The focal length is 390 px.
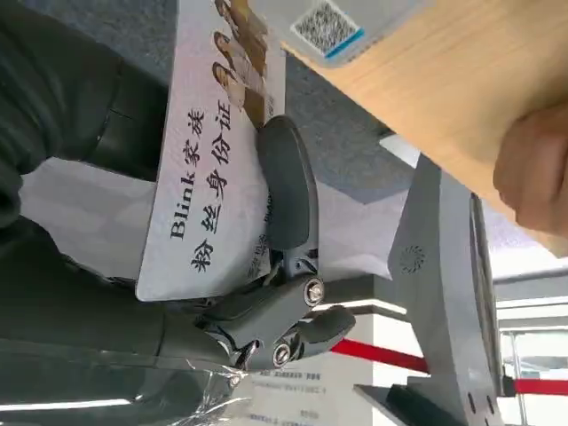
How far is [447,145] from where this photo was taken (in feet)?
0.966

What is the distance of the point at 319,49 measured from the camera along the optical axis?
0.177m

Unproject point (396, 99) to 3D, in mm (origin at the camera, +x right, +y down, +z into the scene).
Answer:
(74, -75, 253)

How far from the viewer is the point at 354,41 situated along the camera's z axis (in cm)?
17.4

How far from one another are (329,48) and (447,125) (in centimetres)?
13.8

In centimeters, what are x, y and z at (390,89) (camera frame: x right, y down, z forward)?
(6.8, -7.9, 24.4)

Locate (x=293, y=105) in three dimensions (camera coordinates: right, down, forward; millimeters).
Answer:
(35, -407, 1454)

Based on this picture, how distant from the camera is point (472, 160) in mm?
310

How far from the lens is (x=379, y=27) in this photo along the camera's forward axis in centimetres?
16.7

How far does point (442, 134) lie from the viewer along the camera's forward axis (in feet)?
0.929

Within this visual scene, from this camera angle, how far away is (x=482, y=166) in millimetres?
318

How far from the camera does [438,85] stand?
0.786 feet

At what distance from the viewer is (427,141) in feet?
0.956
